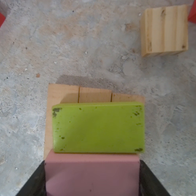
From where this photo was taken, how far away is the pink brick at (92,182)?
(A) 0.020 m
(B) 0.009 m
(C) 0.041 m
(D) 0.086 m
(D)
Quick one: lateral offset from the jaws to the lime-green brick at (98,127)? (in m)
0.004 m right
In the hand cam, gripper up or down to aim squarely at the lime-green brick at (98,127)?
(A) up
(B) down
(A)
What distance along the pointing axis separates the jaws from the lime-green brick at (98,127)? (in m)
0.006 m
